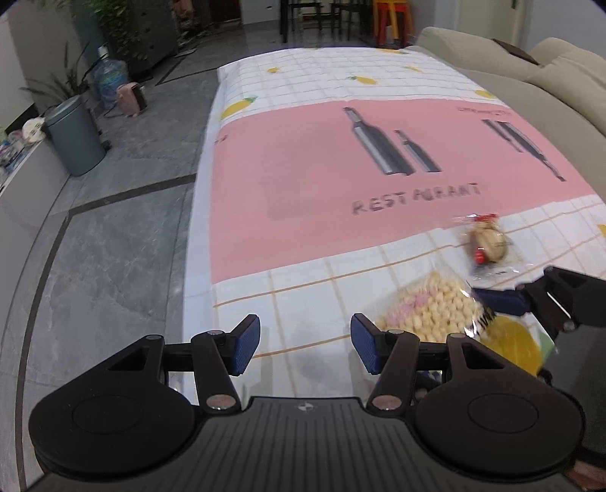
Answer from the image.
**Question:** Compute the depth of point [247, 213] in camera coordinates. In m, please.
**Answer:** 0.269

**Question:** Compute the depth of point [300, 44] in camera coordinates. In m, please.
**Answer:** 2.287

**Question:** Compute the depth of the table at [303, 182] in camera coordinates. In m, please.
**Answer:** 0.291

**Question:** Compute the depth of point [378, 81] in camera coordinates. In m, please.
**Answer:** 0.475

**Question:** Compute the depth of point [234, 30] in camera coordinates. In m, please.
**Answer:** 3.382

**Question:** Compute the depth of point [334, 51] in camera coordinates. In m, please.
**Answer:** 0.637

